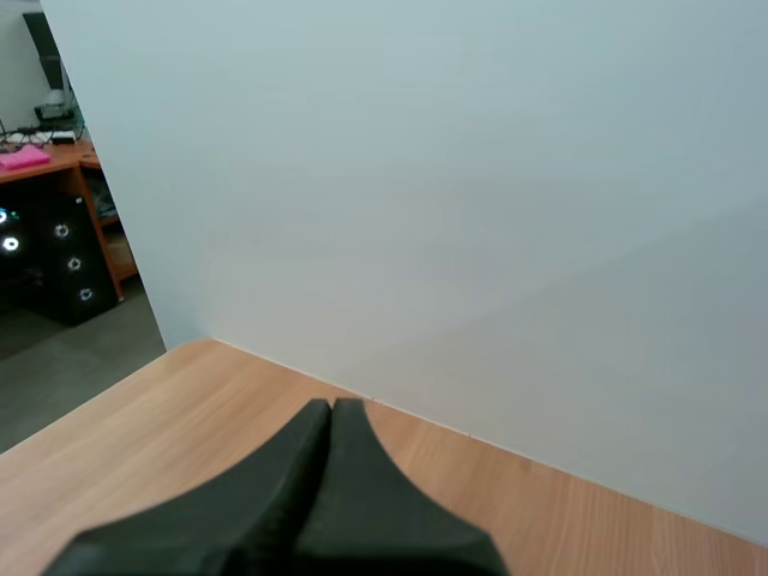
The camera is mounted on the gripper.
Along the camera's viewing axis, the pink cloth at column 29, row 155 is 1.898 m out.
